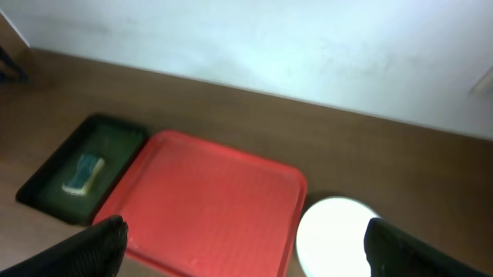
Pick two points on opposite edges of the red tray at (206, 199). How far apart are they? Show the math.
Real span ≈ 41.0 cm
Edges: (117, 185), (293, 239)
Apparent span = √((293 - 117)² + (239 - 185)²) = 184 px
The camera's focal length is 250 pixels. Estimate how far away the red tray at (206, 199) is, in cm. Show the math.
Distance from the camera = focal length × real span / apparent span = 250 × 41.0 / 184 = 55.7 cm
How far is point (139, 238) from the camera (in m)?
0.52
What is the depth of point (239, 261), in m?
0.49
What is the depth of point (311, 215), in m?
0.51
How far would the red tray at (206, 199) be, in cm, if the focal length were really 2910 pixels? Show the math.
Distance from the camera = focal length × real span / apparent span = 2910 × 41.0 / 184 = 648.4 cm
